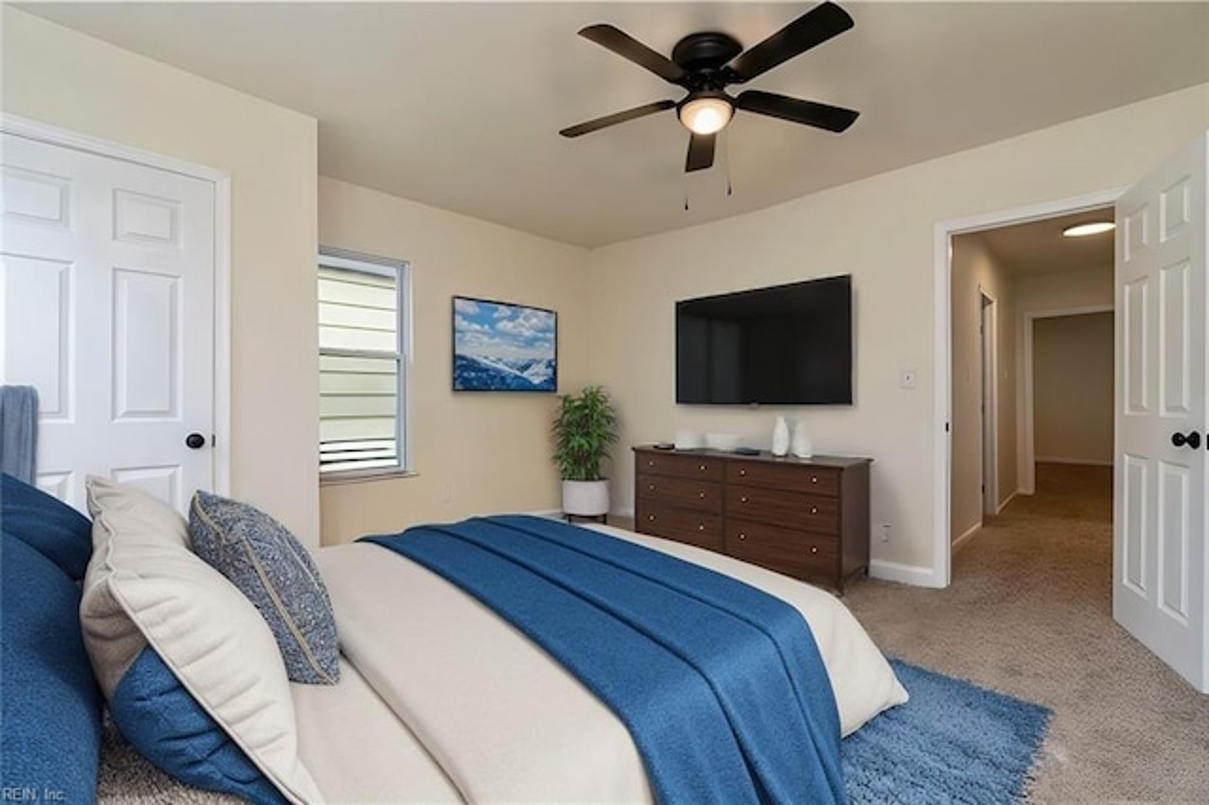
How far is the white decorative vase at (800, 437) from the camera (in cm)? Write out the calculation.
Opposite edges: (800, 420), (800, 458)
Real size ≈ 23.9 cm
Size in the image = 458 − 420 = 38 px
Focal length ≈ 570 px
Depth = focal length × real size / size in the image = 570 × 23.9 / 38 = 358.5 cm
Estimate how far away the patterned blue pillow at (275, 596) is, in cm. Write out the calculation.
Opposite edges: (197, 492), (338, 681)
Real size ≈ 46.7 cm
Size in the image = √((338 − 197)² + (681 − 492)²) = 236 px
Depth = focal length × real size / size in the image = 570 × 46.7 / 236 = 112.8 cm
